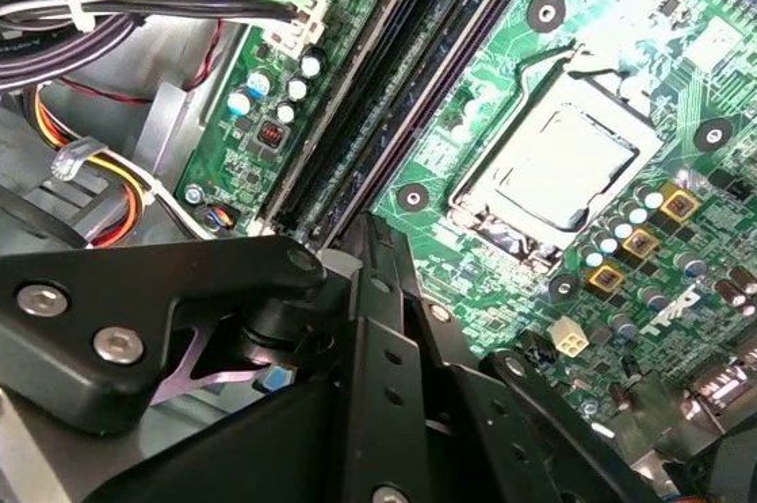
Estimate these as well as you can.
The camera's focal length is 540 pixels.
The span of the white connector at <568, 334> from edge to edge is 14 millimeters.
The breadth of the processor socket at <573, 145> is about 65 millimeters.
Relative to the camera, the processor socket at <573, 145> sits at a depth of 187 millimeters.
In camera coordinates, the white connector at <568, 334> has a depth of 222 millimeters.
